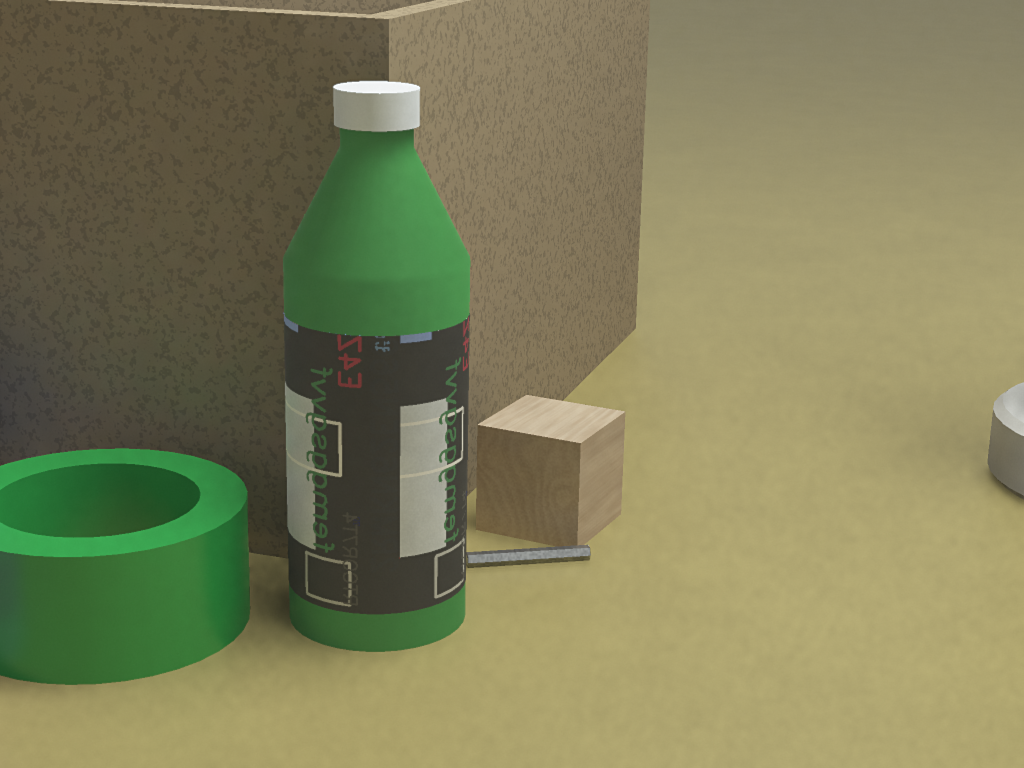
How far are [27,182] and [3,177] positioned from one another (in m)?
0.011

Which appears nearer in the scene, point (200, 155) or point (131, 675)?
point (131, 675)

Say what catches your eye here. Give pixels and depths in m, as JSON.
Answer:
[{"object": "block", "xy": [549, 471], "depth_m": 0.728}]

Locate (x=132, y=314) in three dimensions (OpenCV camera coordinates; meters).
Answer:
(-0.154, -0.028, 0.708)

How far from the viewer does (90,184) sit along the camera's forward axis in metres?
0.698

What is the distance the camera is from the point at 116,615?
0.603 meters

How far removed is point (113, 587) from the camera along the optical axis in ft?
1.967

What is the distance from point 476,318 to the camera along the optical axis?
774 millimetres

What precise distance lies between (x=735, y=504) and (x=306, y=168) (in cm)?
25.5

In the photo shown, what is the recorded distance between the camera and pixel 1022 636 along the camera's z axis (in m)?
0.661

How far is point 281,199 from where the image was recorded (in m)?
0.673

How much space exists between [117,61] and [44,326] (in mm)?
118

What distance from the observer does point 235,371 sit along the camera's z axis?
0.701 m

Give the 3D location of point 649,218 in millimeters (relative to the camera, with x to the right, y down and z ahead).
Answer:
(108, -131, 1380)

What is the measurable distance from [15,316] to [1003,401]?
451 millimetres

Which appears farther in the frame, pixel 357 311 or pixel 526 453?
pixel 526 453

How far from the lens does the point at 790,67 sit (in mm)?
2333

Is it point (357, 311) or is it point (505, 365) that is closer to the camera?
point (357, 311)
